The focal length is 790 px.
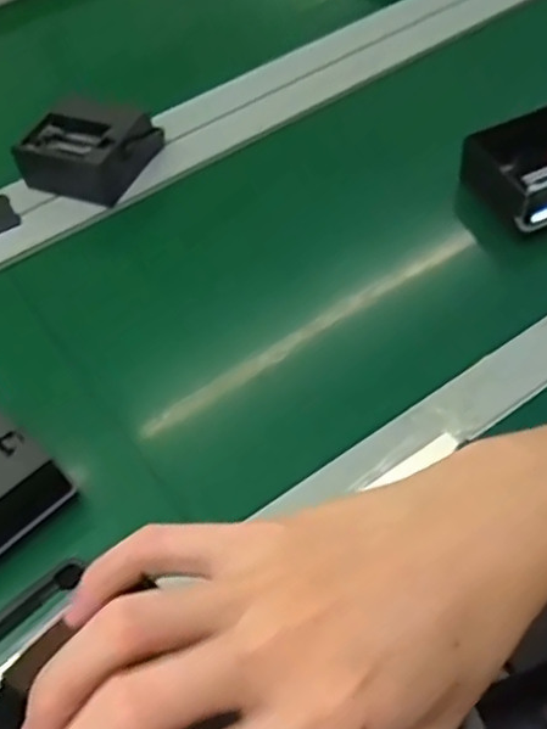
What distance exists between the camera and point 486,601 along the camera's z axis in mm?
221

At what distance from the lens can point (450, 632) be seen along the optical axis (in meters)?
0.21

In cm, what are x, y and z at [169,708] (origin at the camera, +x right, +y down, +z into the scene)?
(-2.5, 8.4, 18.8)

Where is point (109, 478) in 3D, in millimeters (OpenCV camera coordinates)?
(-221, 156, 1068)

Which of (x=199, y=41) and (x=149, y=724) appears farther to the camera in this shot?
(x=199, y=41)

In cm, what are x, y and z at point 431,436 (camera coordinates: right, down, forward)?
(10.1, 4.6, 49.7)

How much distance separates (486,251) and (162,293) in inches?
19.46

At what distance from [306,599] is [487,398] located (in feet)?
1.03

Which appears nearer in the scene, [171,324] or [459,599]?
[459,599]

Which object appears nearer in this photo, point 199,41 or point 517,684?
point 517,684

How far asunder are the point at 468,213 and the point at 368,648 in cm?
50.9

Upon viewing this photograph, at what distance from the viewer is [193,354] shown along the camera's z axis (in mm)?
1073

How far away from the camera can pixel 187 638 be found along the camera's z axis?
0.20 metres

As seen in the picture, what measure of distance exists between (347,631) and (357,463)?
301mm

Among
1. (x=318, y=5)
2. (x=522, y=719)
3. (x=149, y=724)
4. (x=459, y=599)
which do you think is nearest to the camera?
(x=149, y=724)

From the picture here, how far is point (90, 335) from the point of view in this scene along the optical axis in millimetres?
1032

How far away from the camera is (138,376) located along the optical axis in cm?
107.3

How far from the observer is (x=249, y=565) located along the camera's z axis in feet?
0.75

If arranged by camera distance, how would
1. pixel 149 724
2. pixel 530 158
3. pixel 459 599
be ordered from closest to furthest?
pixel 149 724
pixel 459 599
pixel 530 158

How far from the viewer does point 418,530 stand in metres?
0.23

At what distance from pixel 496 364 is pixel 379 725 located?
0.34 meters

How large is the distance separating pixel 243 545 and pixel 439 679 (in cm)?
6.8

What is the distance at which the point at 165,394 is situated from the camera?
1.09m
